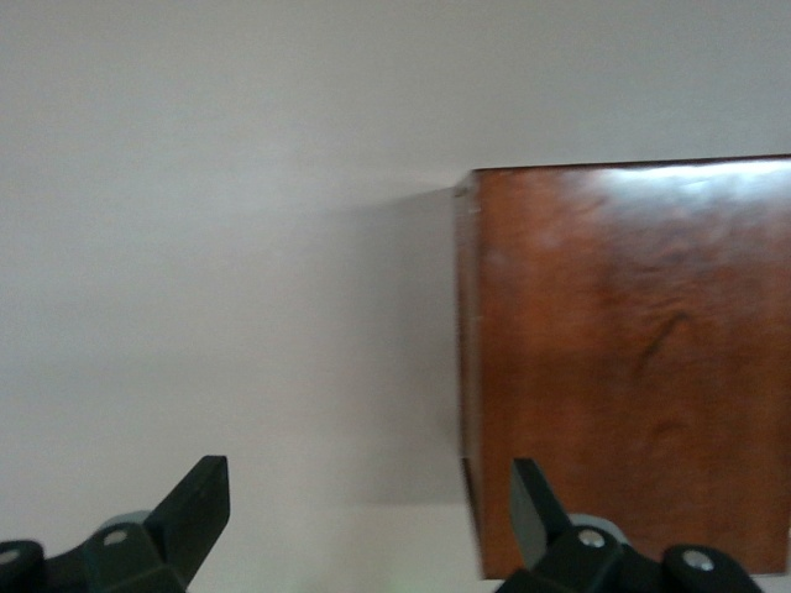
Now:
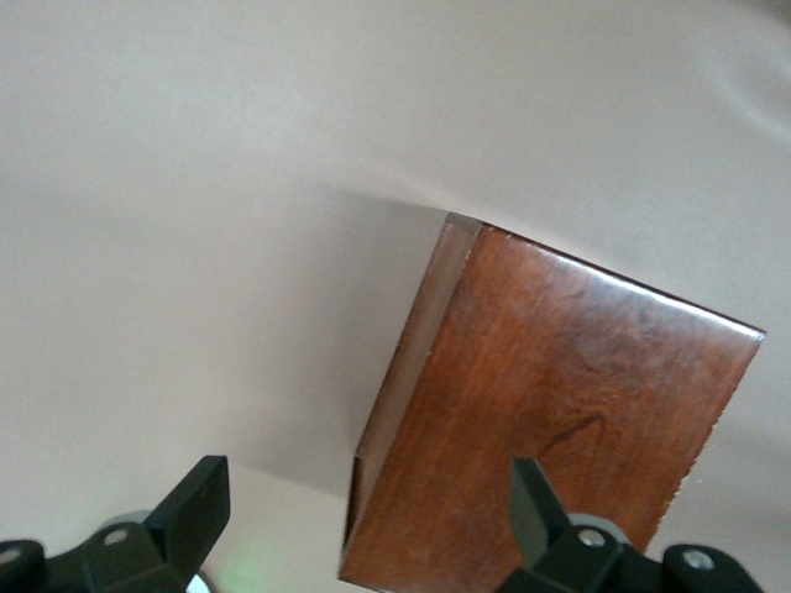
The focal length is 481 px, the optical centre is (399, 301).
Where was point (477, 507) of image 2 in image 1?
[593, 456]
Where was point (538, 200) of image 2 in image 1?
[535, 138]
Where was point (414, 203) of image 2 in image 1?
[418, 193]
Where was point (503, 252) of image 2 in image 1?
[509, 190]
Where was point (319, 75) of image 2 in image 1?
[285, 117]
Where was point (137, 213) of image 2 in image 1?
[179, 307]
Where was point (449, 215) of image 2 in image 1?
[455, 189]
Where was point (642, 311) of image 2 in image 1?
[678, 189]
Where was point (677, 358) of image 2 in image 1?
[740, 221]
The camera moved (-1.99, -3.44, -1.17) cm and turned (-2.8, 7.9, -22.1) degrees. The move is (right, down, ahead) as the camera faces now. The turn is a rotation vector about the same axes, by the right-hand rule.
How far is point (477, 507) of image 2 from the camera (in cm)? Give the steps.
Same point in image 1: (593, 456)
Lens distortion: small
With the camera's turn undone = (593, 456) rotated by (2.8, -7.9, 22.1) degrees = (455, 472)
Parallax in y = 472 − 507 = -35 px
Pixels from centre = 472 − 301 = 171 px
Depth = (focal length × move down − pixels from centre × move ahead) / parallax = (481 × (-3.44) − 171 × (-1.17)) / (-35) = (-1654.64 − (-200.07)) / (-35) = -1454.57 / (-35) = 41.6 cm
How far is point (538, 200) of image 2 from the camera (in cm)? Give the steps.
Same point in image 1: (535, 138)
Lens distortion: small
With the camera's turn undone = (535, 138) rotated by (2.8, -7.9, 22.1) degrees = (523, 168)
Parallax in y = 168 − 200 = -32 px
Pixels from centre = 168 − 301 = -133 px
Depth = (focal length × move down − pixels from centre × move ahead) / parallax = (481 × (-3.44) − (-133) × (-1.17)) / (-32) = (-1654.64 − 155.61) / (-32) = -1810.25 / (-32) = 56.6 cm
